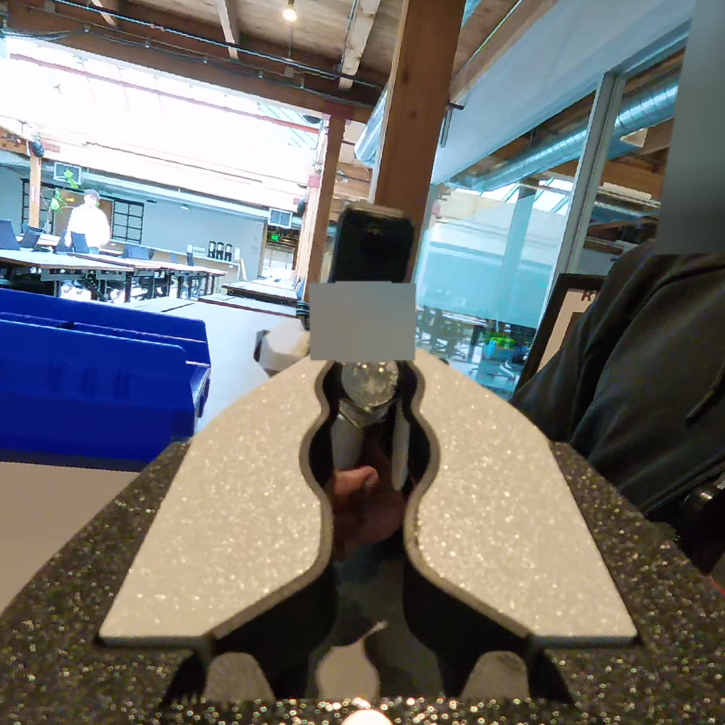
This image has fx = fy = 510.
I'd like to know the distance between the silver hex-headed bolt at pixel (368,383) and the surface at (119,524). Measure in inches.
Approximately 2.6 in.
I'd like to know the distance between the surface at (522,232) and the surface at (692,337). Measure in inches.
Approximately 186.1 in.
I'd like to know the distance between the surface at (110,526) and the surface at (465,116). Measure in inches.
Approximately 226.6 in.
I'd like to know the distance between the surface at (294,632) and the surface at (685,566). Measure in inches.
Approximately 2.2 in.
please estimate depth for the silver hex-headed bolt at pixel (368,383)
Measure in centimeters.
The depth is 12.7 cm.
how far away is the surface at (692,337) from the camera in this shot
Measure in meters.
Looks like 0.306 m.
